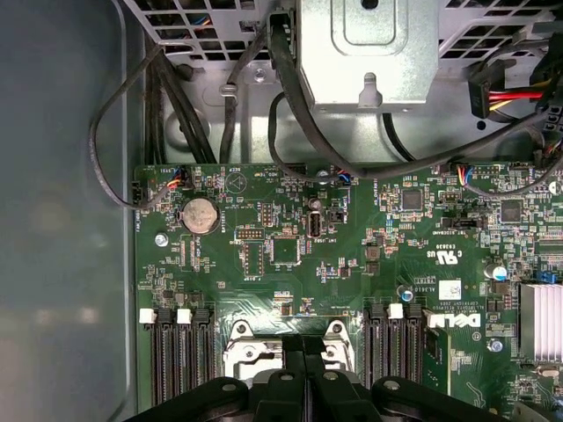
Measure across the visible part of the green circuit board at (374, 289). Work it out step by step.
True span ≈ 22.4 cm
Edge pixels: (136, 285), (517, 292)
Span in pixels = sqrt((517 - 136)^2 + (292 - 285)^2) = 381 px
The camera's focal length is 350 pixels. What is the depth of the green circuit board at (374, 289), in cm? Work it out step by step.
Distance from the camera = focal length * true span / span in pixels = 350 * 22.4 / 381 = 20.6 cm
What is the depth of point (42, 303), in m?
0.130
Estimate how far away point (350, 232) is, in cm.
20.3
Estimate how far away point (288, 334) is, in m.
0.204
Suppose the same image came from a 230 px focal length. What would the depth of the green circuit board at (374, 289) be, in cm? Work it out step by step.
Distance from the camera = focal length * true span / span in pixels = 230 * 22.4 / 381 = 13.5 cm
